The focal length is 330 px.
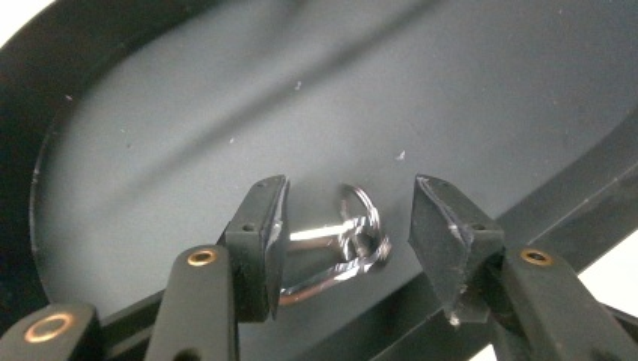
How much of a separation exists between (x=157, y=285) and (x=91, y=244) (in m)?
0.03

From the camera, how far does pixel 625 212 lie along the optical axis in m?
0.09

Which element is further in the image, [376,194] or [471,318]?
[376,194]

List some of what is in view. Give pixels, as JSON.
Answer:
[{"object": "metal key ring", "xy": [375, 254]}]

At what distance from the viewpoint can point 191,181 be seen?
0.12 metres

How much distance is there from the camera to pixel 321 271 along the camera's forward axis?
4.70 inches

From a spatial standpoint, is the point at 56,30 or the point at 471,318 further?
the point at 56,30

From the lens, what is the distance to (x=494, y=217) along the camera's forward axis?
0.416ft

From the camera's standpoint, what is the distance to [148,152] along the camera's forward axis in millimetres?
119

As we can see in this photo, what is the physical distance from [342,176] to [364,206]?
14 millimetres

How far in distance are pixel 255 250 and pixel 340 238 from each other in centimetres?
5.6

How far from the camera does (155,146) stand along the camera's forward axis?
0.393ft

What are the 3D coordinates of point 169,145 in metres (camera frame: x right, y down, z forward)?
(-0.055, -0.013, 0.120)

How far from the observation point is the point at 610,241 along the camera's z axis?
0.286 feet

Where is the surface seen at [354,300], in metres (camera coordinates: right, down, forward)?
(0.013, 0.044, 0.119)

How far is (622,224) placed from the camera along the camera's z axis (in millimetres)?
90

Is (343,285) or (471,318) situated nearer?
(471,318)

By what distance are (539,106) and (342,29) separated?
0.285 ft
